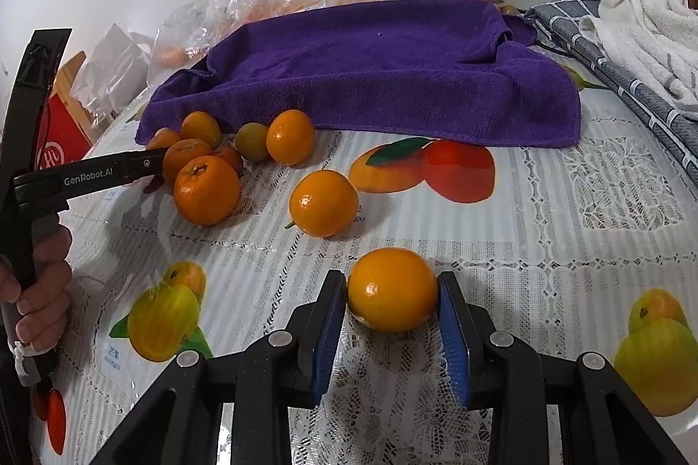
Looking at the small orange, how wide is it?
[1] 3.2 cm
[2] 6.3 cm
[1]
Checking: how far is the fruit-print tablecloth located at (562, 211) from my camera right now?
[1] 26.7 cm
[2] 14.6 cm
[2]
Find the distance between the small orange and the camera.
[1] 10.1 cm
[2] 6.3 cm
[3] 25.9 cm
[4] 16.2 cm
[1]
